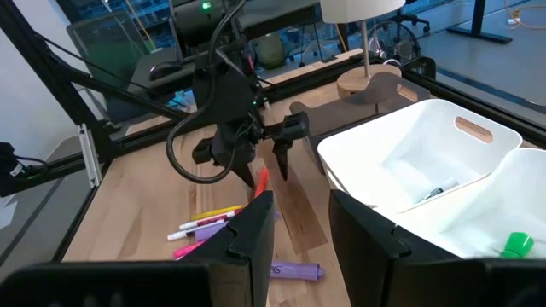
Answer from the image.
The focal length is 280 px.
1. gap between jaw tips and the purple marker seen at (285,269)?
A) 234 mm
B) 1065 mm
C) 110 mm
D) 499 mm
A) 234 mm
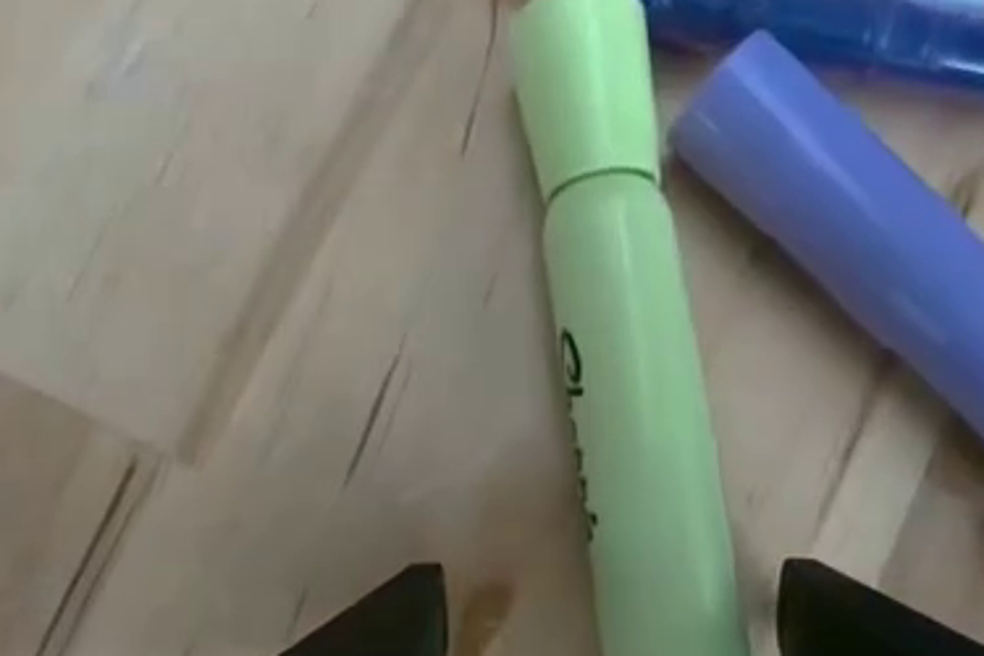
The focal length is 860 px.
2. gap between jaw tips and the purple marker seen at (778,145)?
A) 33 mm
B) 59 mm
B) 59 mm
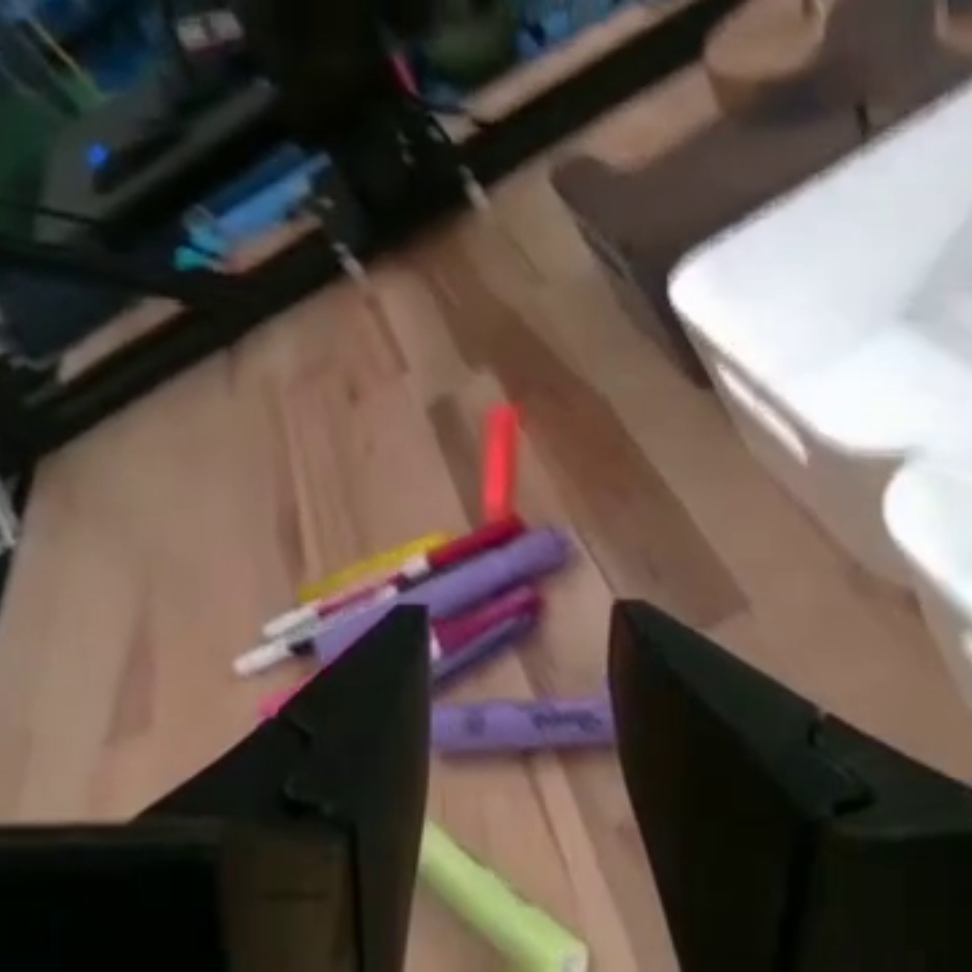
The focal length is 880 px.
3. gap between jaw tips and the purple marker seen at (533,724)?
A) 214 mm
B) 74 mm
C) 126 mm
A) 214 mm
